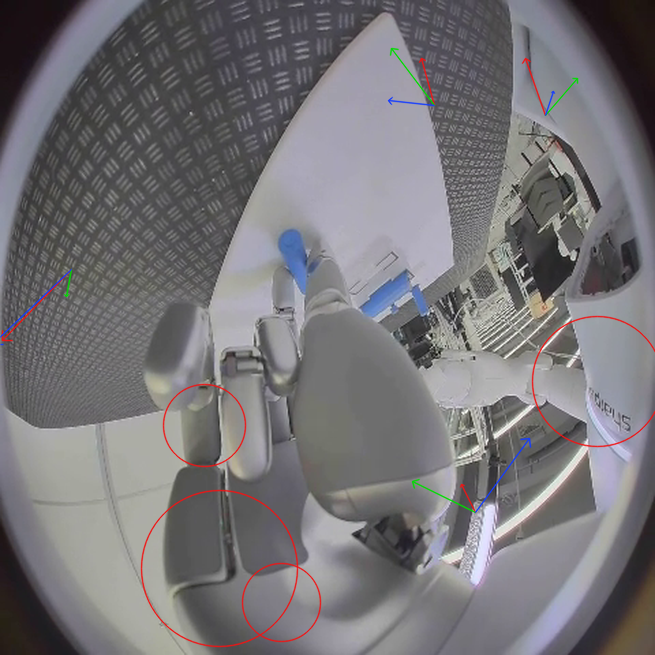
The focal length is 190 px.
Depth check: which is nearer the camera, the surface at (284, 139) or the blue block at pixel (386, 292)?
surface at (284, 139)
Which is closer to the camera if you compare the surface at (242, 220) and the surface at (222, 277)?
surface at (242, 220)
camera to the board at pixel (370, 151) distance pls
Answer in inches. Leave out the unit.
3.1
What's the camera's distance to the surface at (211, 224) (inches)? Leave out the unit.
3.2
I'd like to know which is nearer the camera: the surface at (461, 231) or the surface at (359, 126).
surface at (359, 126)
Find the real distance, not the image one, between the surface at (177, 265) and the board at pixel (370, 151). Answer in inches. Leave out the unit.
4.8
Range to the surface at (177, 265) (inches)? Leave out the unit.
3.5
